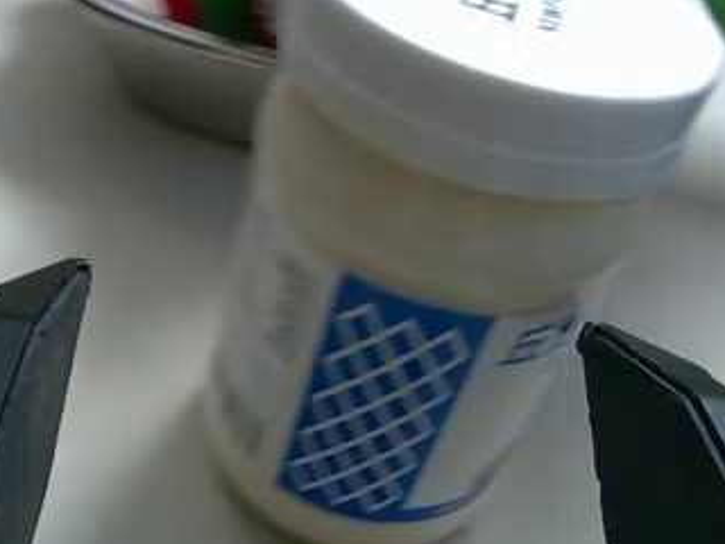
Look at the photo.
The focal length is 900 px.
Question: depth of pixel x=345, y=393
Answer: 13.8cm.

Question: Need to know the nearer one: pixel x=422, y=370 or pixel x=481, y=73.
Answer: Pixel x=481, y=73.

Question: Tell me the distance between the camera and pixel x=445, y=112.
Answer: 10.9cm.

Question: I'd like to know which is nearer the camera: pixel x=592, y=354 or pixel x=492, y=524.
Answer: Pixel x=592, y=354.

Question: Please tell me the depth of pixel x=329, y=57 as seen from the camera.
Answer: 11.6cm.

Question: Measure the straight-line distance from pixel x=481, y=73 to pixel x=445, y=112.
Answer: 0.6cm.

Question: How much is the distance from pixel x=592, y=354 to pixel x=345, y=393?
Answer: 3.8cm.

Question: Can you measure pixel x=422, y=370 to pixel x=492, y=524?
Answer: 6.0cm.

